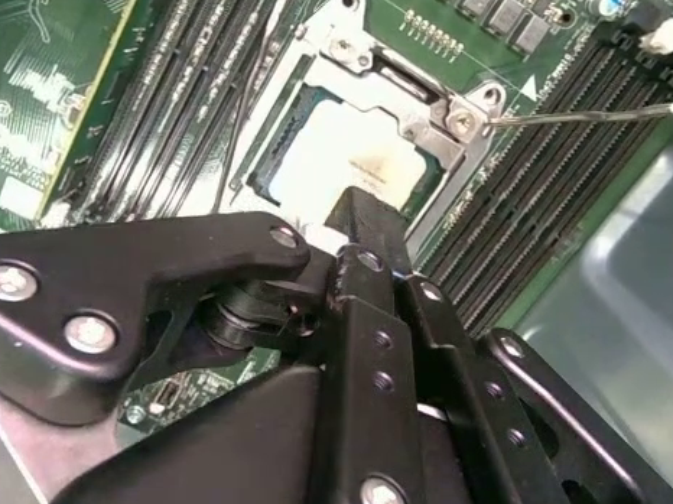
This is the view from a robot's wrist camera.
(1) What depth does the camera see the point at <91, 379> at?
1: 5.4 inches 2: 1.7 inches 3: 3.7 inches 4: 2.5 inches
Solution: 4
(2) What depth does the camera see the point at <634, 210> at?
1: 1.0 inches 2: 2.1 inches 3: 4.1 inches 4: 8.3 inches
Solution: 4
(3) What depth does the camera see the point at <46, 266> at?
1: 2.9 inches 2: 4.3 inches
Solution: 1
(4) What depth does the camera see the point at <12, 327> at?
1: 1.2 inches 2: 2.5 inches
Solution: 2
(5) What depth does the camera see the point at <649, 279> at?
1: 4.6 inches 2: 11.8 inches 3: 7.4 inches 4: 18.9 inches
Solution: 3
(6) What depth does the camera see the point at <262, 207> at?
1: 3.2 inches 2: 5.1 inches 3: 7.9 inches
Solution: 3
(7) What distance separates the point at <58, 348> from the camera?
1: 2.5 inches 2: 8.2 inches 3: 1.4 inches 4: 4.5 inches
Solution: 1
